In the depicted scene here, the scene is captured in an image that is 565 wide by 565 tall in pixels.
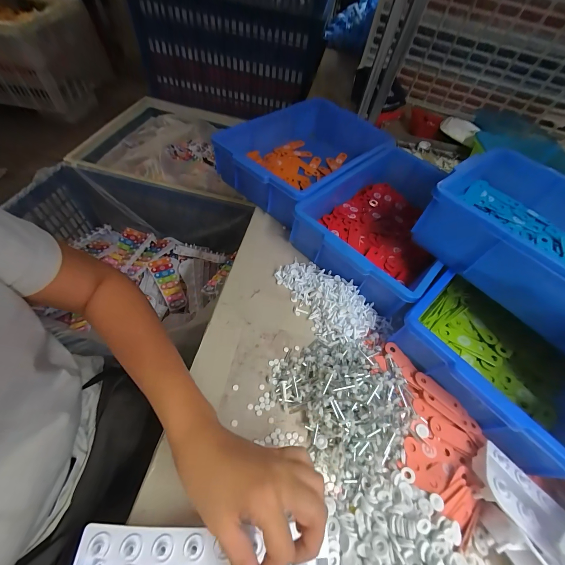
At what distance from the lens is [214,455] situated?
0.232 metres

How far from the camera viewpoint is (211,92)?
3.879ft

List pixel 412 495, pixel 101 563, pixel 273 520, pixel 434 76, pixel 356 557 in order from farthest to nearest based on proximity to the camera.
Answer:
pixel 434 76 → pixel 412 495 → pixel 356 557 → pixel 101 563 → pixel 273 520

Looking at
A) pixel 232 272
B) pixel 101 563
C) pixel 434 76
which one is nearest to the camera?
pixel 101 563

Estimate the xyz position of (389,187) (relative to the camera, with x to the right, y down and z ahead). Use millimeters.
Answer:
(260, -231, 641)

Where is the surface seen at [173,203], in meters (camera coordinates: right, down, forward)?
(-0.408, -0.296, 0.985)

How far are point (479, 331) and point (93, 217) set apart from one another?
1370 millimetres

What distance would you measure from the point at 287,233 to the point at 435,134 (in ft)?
2.180

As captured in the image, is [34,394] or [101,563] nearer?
[101,563]

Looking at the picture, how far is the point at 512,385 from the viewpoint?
0.394 metres

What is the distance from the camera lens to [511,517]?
275 mm

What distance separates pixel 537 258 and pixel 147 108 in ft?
5.253

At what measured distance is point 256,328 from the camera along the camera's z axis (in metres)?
0.413

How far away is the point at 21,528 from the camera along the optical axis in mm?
264

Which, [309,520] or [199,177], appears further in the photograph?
[199,177]

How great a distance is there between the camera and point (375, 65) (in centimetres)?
74.1

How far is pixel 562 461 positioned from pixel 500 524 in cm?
9.5

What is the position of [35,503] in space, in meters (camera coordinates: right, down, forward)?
(-0.257, 0.230, 0.275)

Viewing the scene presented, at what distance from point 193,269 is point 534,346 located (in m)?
0.976

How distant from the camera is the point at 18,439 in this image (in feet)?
0.863

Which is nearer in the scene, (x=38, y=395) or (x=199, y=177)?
(x=38, y=395)

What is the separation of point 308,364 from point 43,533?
36.8 centimetres

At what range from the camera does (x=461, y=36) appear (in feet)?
2.855
